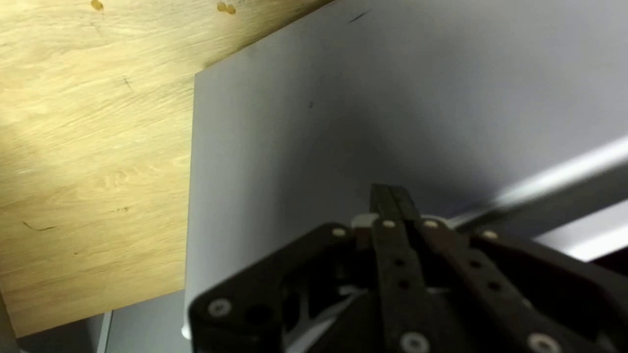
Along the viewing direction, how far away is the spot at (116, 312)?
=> ~1089 mm
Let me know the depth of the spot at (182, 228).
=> ~600 mm
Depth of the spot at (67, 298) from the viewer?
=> ~657 mm
